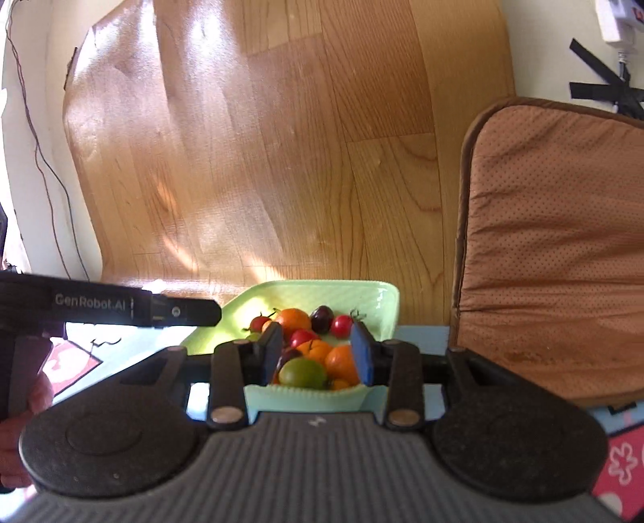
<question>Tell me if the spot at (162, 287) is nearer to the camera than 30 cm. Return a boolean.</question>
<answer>False</answer>
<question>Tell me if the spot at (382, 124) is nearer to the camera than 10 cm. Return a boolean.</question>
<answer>False</answer>
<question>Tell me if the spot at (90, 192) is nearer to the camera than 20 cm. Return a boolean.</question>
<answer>False</answer>
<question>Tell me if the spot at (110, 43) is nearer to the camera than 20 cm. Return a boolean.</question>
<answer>False</answer>
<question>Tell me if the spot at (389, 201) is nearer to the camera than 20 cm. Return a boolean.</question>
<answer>False</answer>
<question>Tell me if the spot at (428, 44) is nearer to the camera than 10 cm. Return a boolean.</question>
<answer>False</answer>
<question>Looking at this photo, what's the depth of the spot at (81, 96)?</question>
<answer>~39.0 cm</answer>
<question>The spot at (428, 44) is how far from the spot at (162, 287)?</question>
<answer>~52.0 cm</answer>
